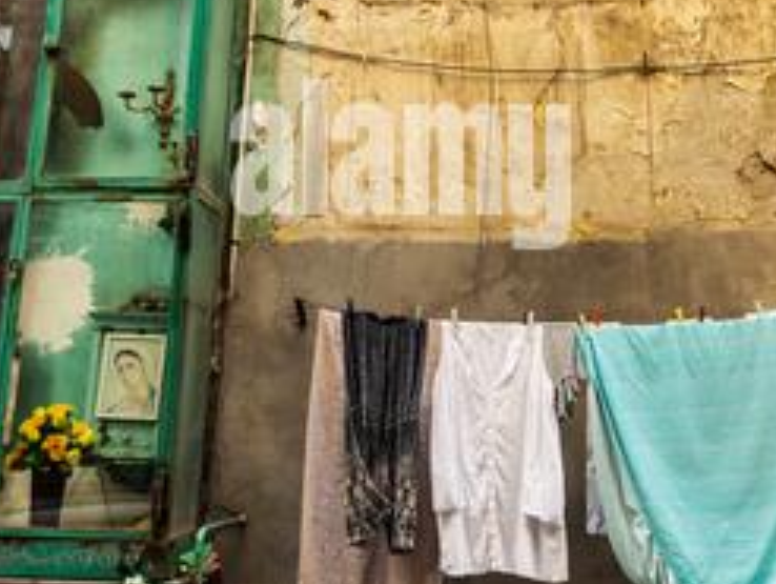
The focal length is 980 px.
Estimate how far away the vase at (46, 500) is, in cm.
566.6
